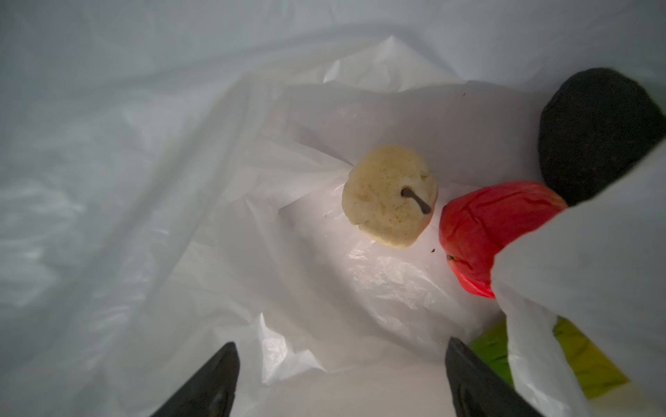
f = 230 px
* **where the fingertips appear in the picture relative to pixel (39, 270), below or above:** below
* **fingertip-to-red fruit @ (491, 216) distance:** 11cm
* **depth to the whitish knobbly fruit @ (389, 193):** 14cm
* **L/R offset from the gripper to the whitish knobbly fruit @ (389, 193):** 3cm right
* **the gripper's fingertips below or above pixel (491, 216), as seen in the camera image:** below
